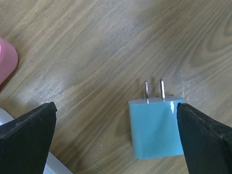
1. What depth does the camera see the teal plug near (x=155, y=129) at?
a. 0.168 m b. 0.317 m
a. 0.168 m
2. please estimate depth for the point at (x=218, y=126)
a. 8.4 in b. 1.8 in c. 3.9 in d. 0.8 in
c. 3.9 in
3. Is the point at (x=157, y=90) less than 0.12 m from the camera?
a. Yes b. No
b. No
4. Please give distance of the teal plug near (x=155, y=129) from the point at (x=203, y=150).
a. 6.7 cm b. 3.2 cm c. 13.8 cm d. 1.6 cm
a. 6.7 cm
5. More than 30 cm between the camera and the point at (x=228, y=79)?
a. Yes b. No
b. No
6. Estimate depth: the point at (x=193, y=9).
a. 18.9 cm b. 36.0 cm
a. 18.9 cm
